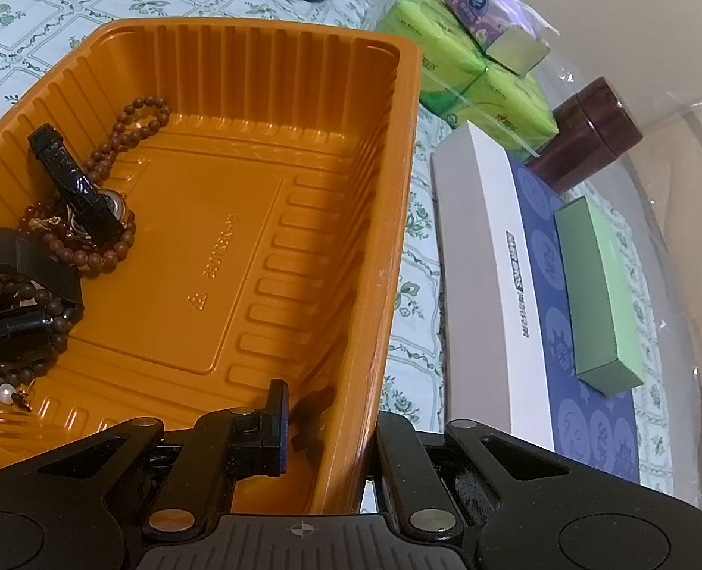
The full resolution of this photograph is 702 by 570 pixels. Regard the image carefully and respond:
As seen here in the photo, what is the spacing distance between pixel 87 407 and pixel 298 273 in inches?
4.39

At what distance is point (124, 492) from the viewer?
0.191 feet

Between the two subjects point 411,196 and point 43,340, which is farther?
point 411,196

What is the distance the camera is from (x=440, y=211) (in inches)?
15.31

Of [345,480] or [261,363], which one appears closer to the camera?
[345,480]

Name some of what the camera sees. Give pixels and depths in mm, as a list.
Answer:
- small green box (600, 296): 355 mm
- dark red jar (587, 135): 519 mm
- white box (499, 290): 309 mm
- black watch (76, 184): 170 mm
- orange plastic tray (214, 230): 213 mm
- black strap (4, 254): 140 mm

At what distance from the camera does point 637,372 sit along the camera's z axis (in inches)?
13.24

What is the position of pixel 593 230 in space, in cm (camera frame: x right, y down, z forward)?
(23.9, -5.3, 39.0)

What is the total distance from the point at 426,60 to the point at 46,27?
14.85 inches

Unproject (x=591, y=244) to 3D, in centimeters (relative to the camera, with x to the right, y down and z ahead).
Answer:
(23.4, -3.8, 38.6)

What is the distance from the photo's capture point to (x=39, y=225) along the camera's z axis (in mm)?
174

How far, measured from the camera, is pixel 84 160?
0.218 meters

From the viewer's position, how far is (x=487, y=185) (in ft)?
1.205

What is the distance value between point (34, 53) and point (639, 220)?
4.171 ft

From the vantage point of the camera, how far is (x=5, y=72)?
21.1 cm

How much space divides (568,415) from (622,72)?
1.408 metres

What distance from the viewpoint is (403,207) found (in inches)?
5.83

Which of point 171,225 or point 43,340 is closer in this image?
point 43,340
